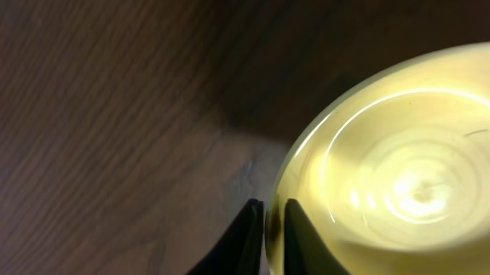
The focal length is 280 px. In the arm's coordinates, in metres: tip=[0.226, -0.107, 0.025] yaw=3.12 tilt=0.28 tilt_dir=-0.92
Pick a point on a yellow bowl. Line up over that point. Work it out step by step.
Yellow bowl: at (412, 175)
Going straight down, the gripper lands at: (284, 177)
Gap right in the picture ~ 0.054 m
Gap up in the picture ~ 0.008 m
Picture right, in the arm's axes = (cos(yaw), sin(yaw)) = (cos(3.12), sin(3.12)) = (-1.000, 0.022)
Picture up, in the arm's axes = (-sin(yaw), cos(yaw)) = (-0.022, -1.000)
Move = gap right * picture right + gap up * picture up = 0.054 * (-1.000, 0.022) + 0.008 * (-0.022, -1.000) = (-0.054, -0.007) m
New position = tip + move = (0.226, -0.107) + (-0.054, -0.007) = (0.172, -0.114) m
Distance to move = sqrt((-0.054)**2 + (-0.007)**2) = 0.054 m
Lined up before the move (within 0.02 m)? 0.054 >= 0.02, so no
